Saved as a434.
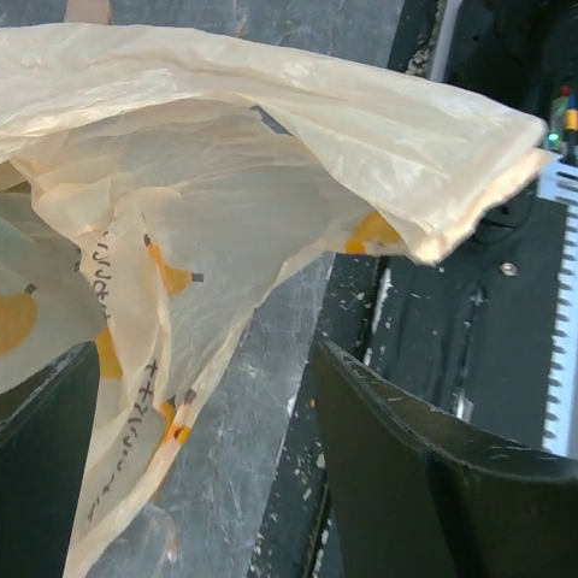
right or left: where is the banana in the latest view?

Left.

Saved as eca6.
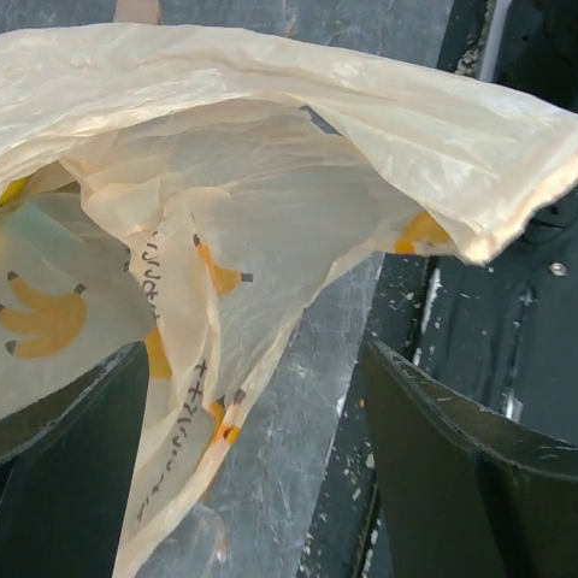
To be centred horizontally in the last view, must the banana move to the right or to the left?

Right.

